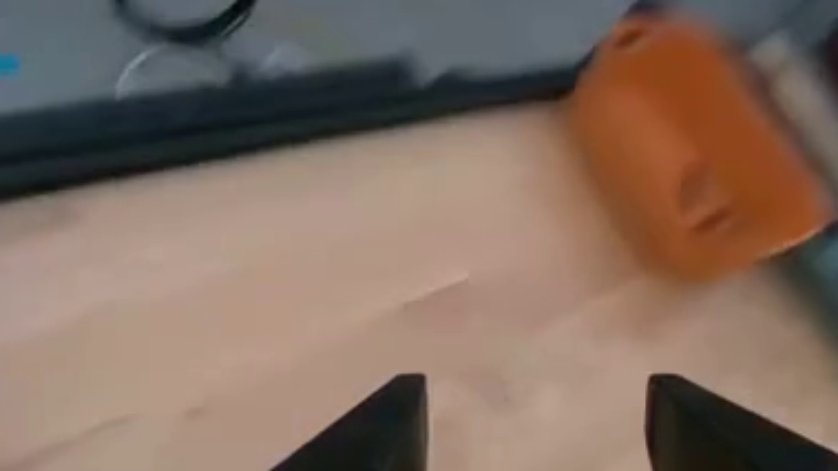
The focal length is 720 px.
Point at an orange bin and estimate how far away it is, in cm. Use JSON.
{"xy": [690, 142], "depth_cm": 61.9}
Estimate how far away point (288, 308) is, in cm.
36.2
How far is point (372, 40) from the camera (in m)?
1.612
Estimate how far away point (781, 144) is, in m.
0.573
